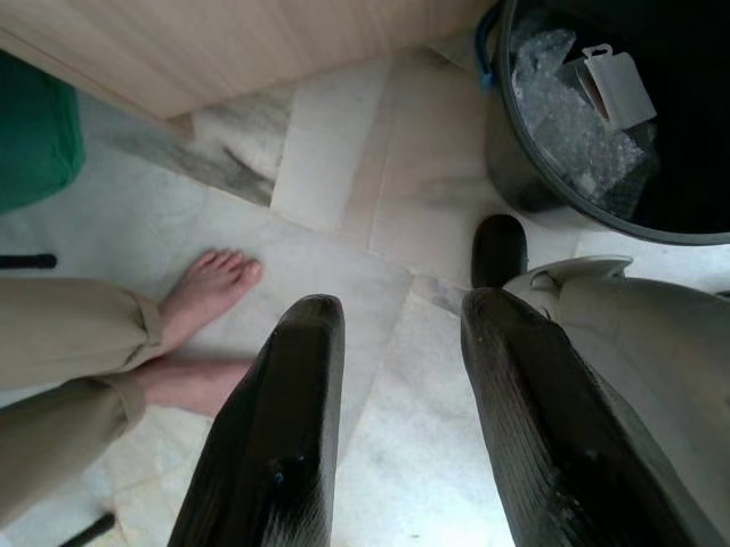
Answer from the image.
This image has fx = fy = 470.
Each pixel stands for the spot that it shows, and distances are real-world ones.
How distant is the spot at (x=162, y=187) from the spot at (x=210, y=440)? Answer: Around 744 mm
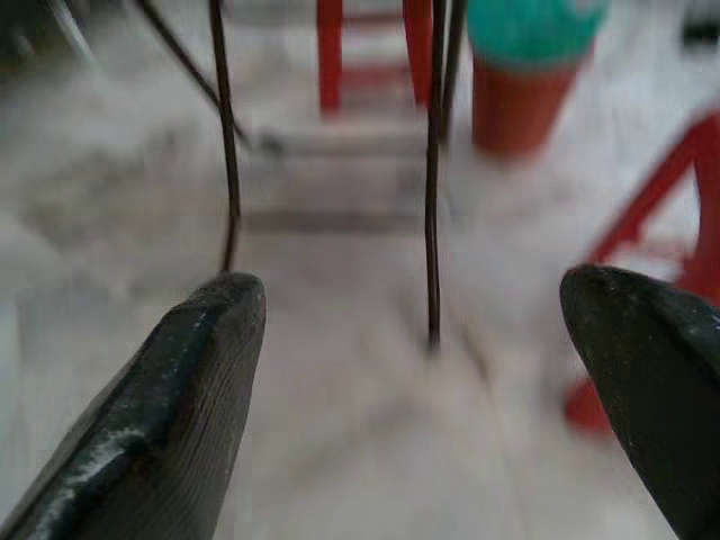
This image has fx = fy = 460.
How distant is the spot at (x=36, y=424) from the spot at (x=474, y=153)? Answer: Around 1034 mm
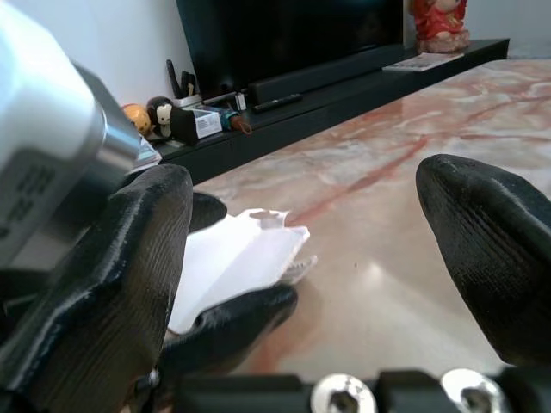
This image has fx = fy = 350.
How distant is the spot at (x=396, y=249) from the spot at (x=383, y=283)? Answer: Around 35 mm
